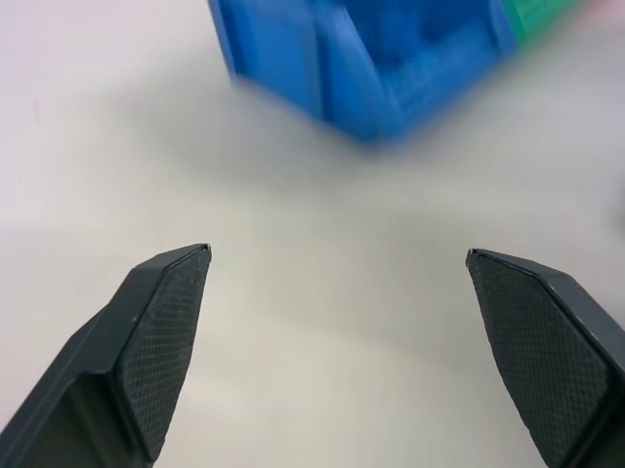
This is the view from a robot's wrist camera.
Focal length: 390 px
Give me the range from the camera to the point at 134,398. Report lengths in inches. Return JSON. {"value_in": 2.4}
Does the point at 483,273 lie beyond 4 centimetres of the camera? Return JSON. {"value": true}
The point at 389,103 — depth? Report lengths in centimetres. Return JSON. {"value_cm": 19.6}
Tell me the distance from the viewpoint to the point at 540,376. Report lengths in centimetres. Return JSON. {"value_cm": 7.1}
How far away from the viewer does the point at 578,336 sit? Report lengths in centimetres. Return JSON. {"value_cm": 6.2}
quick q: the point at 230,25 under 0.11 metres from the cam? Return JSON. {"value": false}
